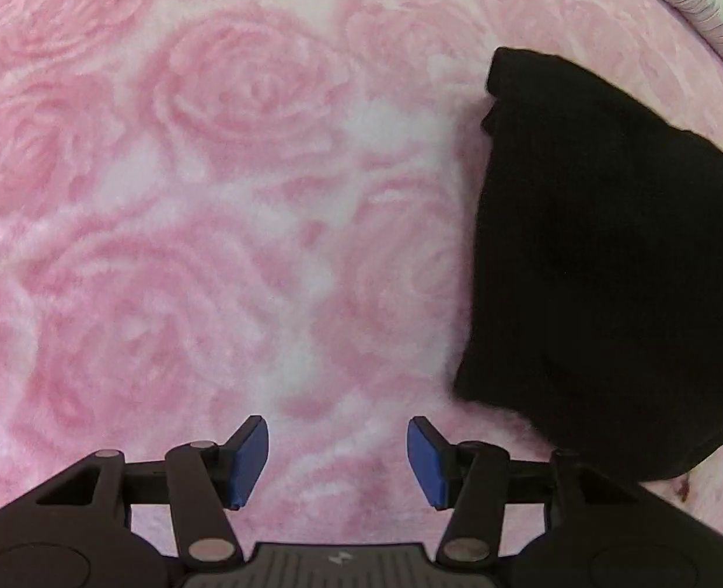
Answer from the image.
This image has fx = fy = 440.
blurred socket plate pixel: not in this picture
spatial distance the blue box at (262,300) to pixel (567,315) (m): no blue box visible
pixel (229,300) distance from viewpoint (m): 0.180
pixel (586,184) range from camera (m): 0.202
